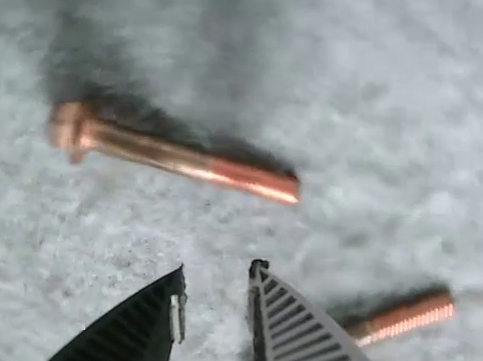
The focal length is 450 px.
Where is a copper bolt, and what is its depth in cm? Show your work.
Pixel: (78, 132)
Edges: (50, 123), (269, 198)
Span in pixels = √((269 − 50)² + (198 − 123)²) = 231 px
Actual span ≈ 7.2 cm
Depth = focal length × actual span / span in pixels = 450 × 7.2 / 231 = 14.0 cm
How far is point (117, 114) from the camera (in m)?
0.139
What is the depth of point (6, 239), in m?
0.169
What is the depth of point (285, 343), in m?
0.092
